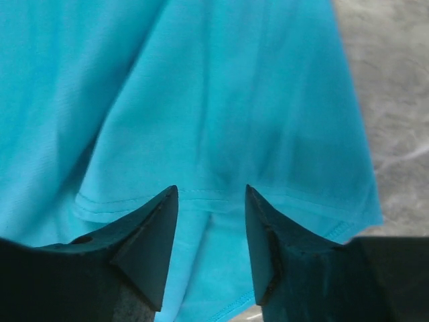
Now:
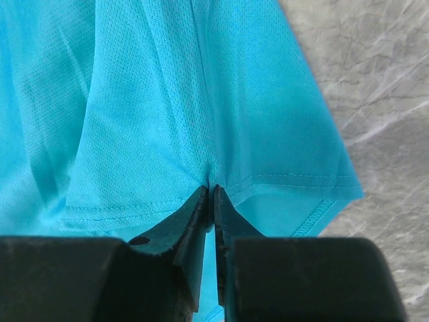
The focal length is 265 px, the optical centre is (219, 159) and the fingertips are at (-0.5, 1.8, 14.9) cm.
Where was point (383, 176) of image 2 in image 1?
[422, 193]
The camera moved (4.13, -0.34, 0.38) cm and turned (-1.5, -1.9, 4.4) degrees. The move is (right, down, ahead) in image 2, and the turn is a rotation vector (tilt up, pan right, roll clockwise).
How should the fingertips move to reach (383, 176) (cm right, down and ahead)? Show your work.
Match in image 1: (422, 193)
Lens distortion: small
Corrected for the turn = (422, 193) rotated by (1.5, 1.9, -4.4) degrees = (438, 170)
Parallax in x = 438 - 383 = 55 px
Pixels from centre = 438 - 219 = 219 px
Depth = (focal length * move right - pixels from centre * move ahead) / parallax = (265 * 4.13 - 219 * 0.38) / 55 = (1094.45 - 83.22) / 55 = 1011.23 / 55 = 18.4 cm
Right of the camera = (x - centre x) * depth / focal length = (383 - 219) * 18.4 / 265 = 11.4 cm
Down from the camera = (y - centre y) * depth / focal length = (176 - 159) * 18.4 / 265 = 1.2 cm
From the fingertips = (right, down, depth) - fingertips = (11.4, 1.2, 18.4) - (-0.5, 1.8, 14.9) = (11.9, -0.6, 3.5) cm
Between the fingers? no
